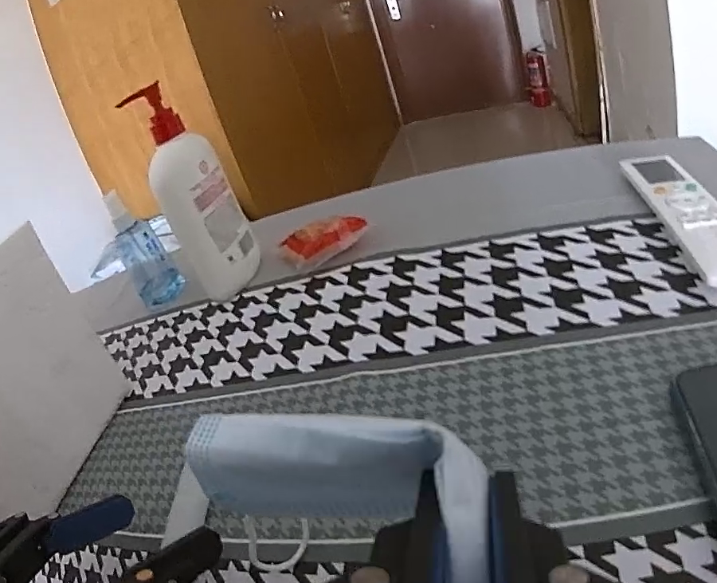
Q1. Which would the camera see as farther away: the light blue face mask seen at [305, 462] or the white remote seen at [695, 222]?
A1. The white remote, I'd say.

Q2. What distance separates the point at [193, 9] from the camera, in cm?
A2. I'd say 128.6 cm.

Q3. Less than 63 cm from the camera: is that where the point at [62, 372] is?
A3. yes

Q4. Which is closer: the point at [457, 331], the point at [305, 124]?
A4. The point at [457, 331] is closer.

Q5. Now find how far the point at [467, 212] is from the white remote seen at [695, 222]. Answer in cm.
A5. roughly 19.2 cm

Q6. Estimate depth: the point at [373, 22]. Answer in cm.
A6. The point at [373, 22] sits about 334.6 cm away.

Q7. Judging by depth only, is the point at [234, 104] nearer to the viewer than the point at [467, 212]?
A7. no

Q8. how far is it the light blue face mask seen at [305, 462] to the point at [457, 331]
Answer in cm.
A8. They're about 17.7 cm apart.

